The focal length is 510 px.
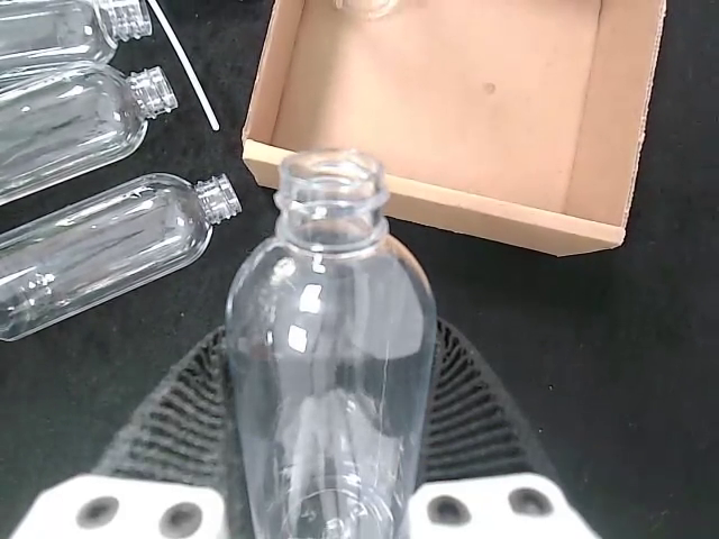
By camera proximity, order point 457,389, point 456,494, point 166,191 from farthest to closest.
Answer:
point 166,191, point 457,389, point 456,494

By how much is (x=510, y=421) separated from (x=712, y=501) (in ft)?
0.768

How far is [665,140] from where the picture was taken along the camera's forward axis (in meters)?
0.262

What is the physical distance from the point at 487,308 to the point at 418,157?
81 millimetres

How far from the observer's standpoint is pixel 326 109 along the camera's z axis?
0.811 feet

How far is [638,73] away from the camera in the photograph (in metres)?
0.215

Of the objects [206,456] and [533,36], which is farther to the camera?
[533,36]

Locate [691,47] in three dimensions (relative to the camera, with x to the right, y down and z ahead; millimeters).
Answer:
(178, -114, 268)

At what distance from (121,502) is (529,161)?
0.753 ft

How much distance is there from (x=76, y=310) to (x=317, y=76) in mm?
152

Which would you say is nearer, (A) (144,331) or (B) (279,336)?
(B) (279,336)

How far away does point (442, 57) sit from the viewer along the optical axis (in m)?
0.253

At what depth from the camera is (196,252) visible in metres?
0.229

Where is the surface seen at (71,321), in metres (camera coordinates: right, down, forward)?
(-0.129, 0.027, 0.235)

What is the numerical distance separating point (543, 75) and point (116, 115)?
20.1 centimetres

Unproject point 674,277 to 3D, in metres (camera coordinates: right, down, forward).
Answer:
(0.161, 0.007, 0.257)

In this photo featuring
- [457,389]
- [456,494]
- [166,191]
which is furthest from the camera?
[166,191]

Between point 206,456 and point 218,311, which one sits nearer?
point 206,456

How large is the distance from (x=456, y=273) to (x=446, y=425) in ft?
0.526

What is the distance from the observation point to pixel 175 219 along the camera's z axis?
21.9 centimetres

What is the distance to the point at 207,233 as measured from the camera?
229mm

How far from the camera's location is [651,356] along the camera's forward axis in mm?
253

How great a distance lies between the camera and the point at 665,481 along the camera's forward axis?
24.9cm
